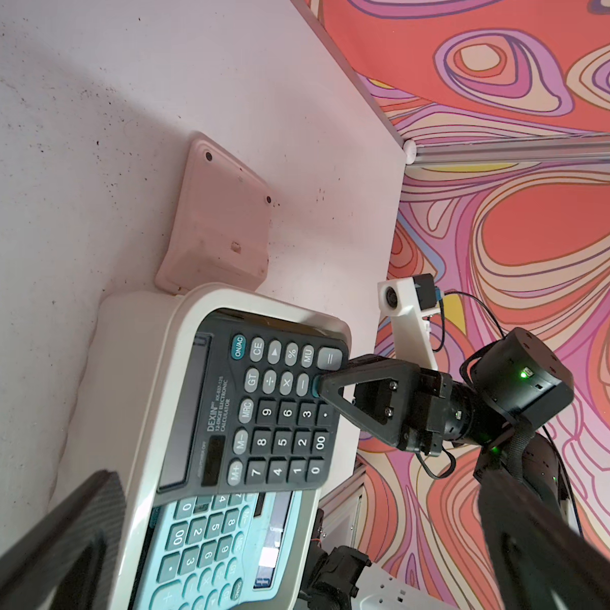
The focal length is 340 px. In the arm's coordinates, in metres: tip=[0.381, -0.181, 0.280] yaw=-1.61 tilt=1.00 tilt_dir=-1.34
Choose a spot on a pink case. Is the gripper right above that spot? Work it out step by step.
Pink case: pixel (220, 232)
Going straight down, the gripper lands at: (4, 324)
Gap right in the image ≈ 0.166 m
Gap up in the image ≈ 0.053 m
Image right, in the arm's axes = (cos(yaw), sin(yaw)) = (cos(-1.61), sin(-1.61)) = (-0.039, -0.999)
Image up, in the arm's axes = (-sin(yaw), cos(yaw)) = (0.999, -0.039)
Move = gap right * image right + gap up * image up = 0.166 * (-0.039, -0.999) + 0.053 * (0.999, -0.039) = (0.046, -0.168) m
New position = tip + move = (0.381, -0.181) + (0.046, -0.168) = (0.427, -0.349) m
Length of the move = sqrt(0.046^2 + (-0.168)^2) = 0.174 m
Lined up (within 0.02 m)? 0.174 >= 0.02, so no
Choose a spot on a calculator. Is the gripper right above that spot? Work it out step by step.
Calculator: pixel (254, 426)
Going straight down, the gripper lands at: (4, 324)
Gap right in the image ≈ 0.100 m
Gap up in the image ≈ -0.081 m
Image right, in the arm's axes = (cos(yaw), sin(yaw)) = (cos(-1.61), sin(-1.61)) = (-0.039, -0.999)
Image up, in the arm's axes = (-sin(yaw), cos(yaw)) = (0.999, -0.039)
Move = gap right * image right + gap up * image up = 0.100 * (-0.039, -0.999) + (-0.081) * (0.999, -0.039) = (-0.085, -0.097) m
New position = tip + move = (0.381, -0.181) + (-0.085, -0.097) = (0.296, -0.278) m
Length of the move = sqrt((-0.085)^2 + (-0.097)^2) = 0.129 m
Lined up (within 0.02 m)? 0.129 >= 0.02, so no
